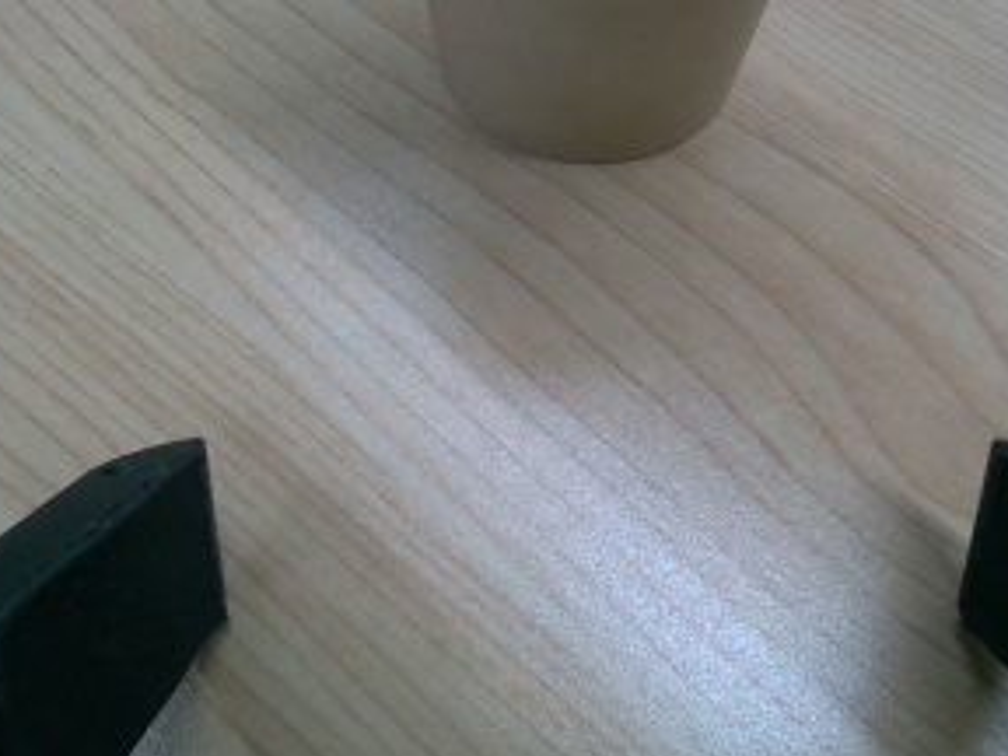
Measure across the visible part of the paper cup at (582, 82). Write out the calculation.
True span ≈ 4.7 cm
Edge pixels: (446, 82), (733, 82)
Span in pixels = 733 - 446 = 287 px
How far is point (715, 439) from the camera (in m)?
0.106
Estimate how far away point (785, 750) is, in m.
0.090
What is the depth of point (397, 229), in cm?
12.2
